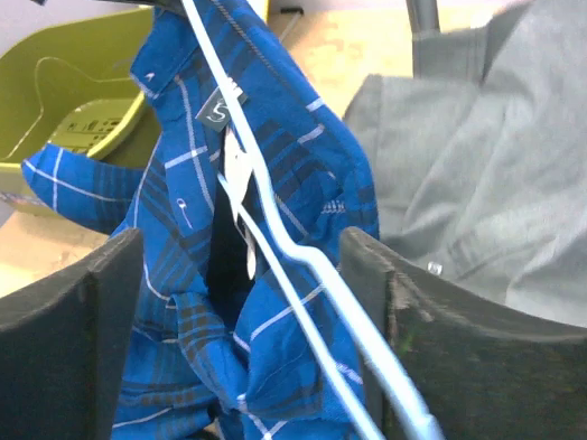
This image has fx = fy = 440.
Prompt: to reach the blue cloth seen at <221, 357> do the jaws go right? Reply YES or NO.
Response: NO

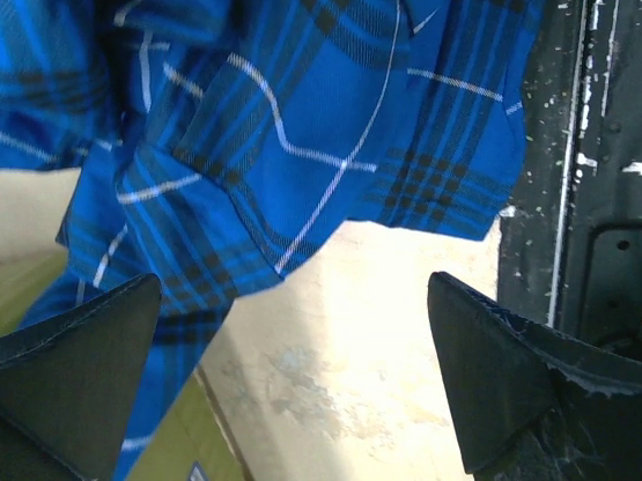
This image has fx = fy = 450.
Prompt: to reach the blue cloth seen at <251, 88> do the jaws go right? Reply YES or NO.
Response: NO

